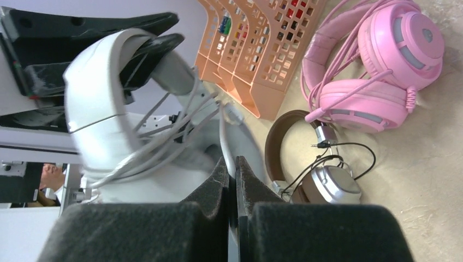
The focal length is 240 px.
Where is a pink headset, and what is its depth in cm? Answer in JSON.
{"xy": [397, 43], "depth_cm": 24.2}
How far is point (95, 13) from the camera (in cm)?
67.1
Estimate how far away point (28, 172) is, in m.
1.102
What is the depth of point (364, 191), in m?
0.341
